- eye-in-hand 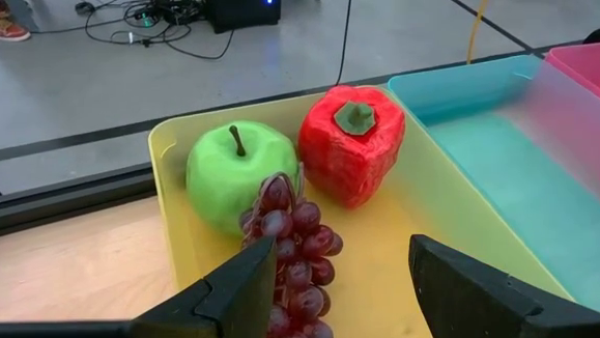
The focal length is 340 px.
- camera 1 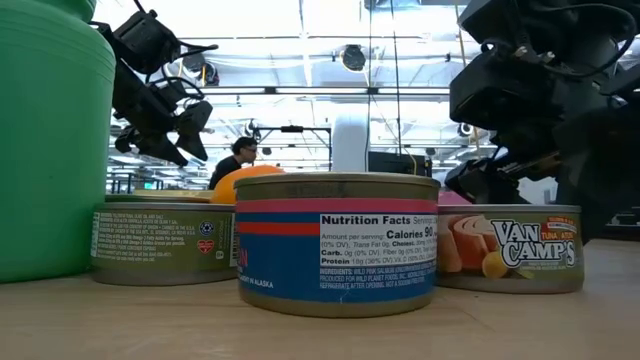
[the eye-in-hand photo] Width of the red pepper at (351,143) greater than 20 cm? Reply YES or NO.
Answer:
NO
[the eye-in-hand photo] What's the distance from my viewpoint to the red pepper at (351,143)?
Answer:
22.1 cm
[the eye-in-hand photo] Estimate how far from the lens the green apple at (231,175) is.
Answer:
19.4 cm
